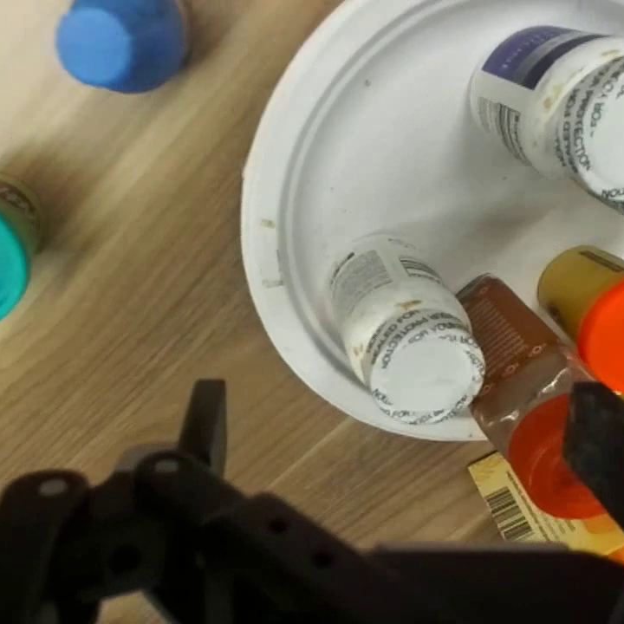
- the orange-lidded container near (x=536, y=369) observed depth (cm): 22.4
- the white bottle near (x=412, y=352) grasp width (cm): 4.4
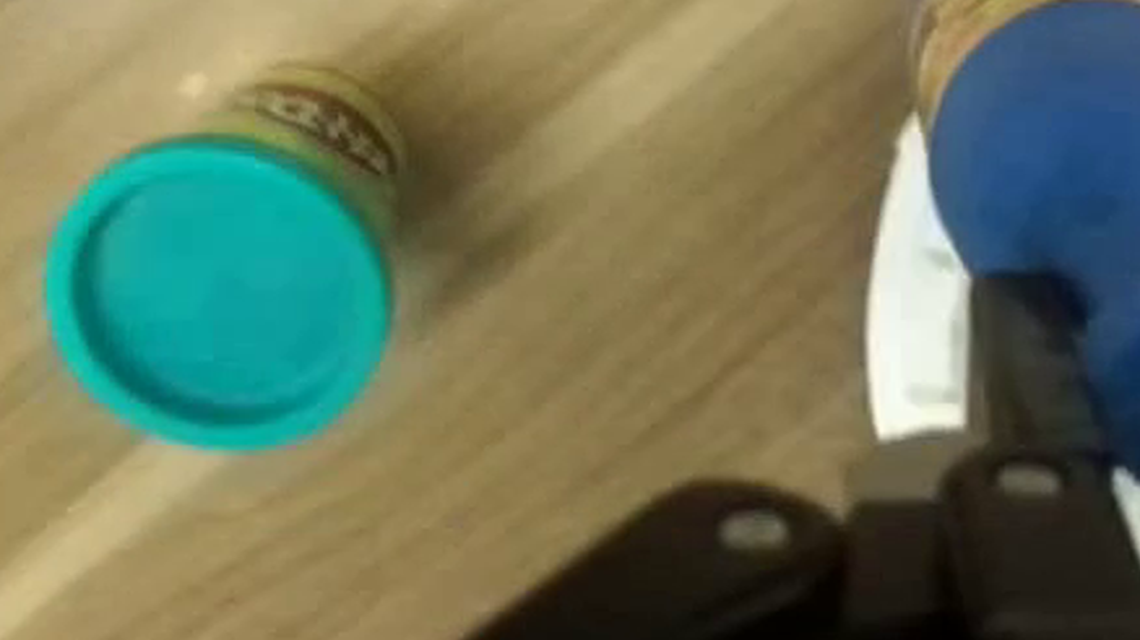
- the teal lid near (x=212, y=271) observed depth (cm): 28.7
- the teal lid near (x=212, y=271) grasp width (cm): 5.0
